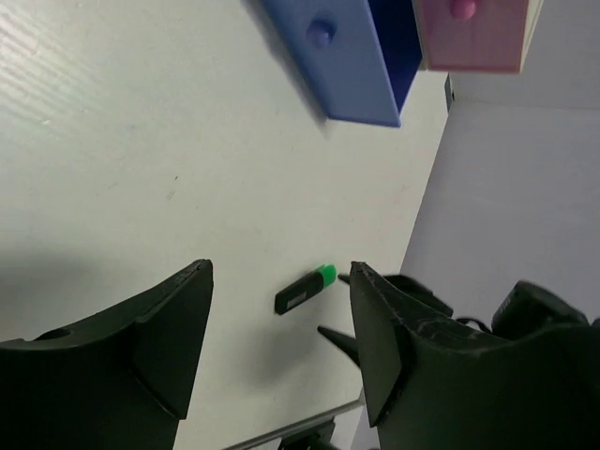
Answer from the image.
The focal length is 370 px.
**Question:** Would you say the pink drawer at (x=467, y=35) is left or right of the gripper? Reply in plain English.
**Answer:** Right, I think.

**Question:** Quick check: fingertips to the pink drawer, along the approach axis, how far? Reply in plain English.
**Answer:** Around 22.2 cm to go.

